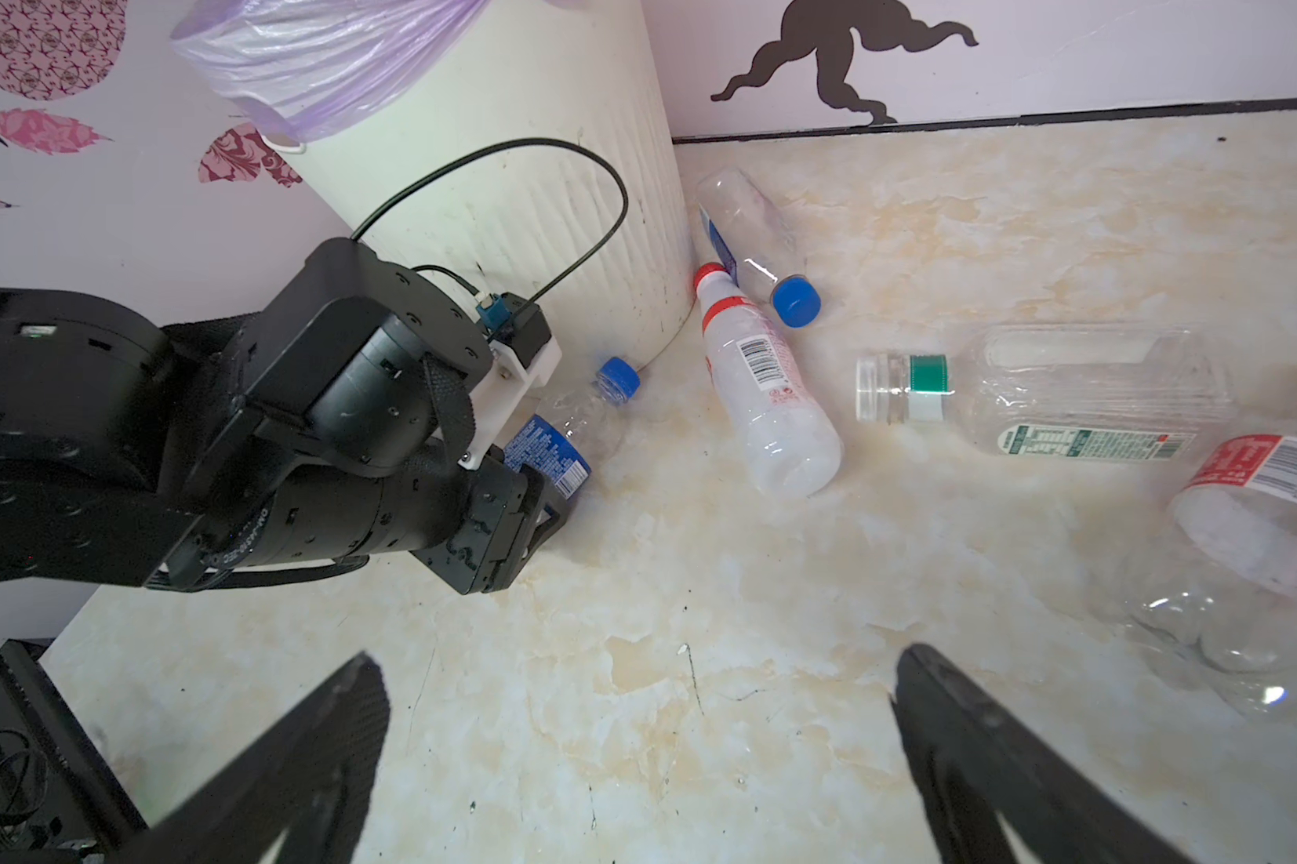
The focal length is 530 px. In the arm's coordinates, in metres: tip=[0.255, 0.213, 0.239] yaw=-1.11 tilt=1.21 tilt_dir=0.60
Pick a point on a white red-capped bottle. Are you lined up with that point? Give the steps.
White red-capped bottle: pixel (771, 394)
Where the gripper would land if it went straight down: (791, 793)
Offset right in the image ≈ 0.029 m (as if seen from straight overhead; perspective puts the point's pixel left of the landing spot)
Offset up in the image ≈ 0.174 m
Image right, in the arm's axes = (cos(yaw), sin(yaw)) = (cos(-1.11), sin(-1.11)) = (0.445, -0.896)
Image up, in the arm's axes = (-sin(yaw), cos(yaw)) = (0.896, 0.445)
Move = offset right * image right + offset up * image up = 0.029 * (0.445, -0.896) + 0.174 * (0.896, 0.445) = (0.169, 0.051) m
Goal = tip + move = (0.255, 0.213) + (0.169, 0.051) = (0.424, 0.264) m
Length of the move = sqrt(0.169^2 + 0.051^2) = 0.177 m
Lined up (within 0.02 m)? 0.177 >= 0.02, so no
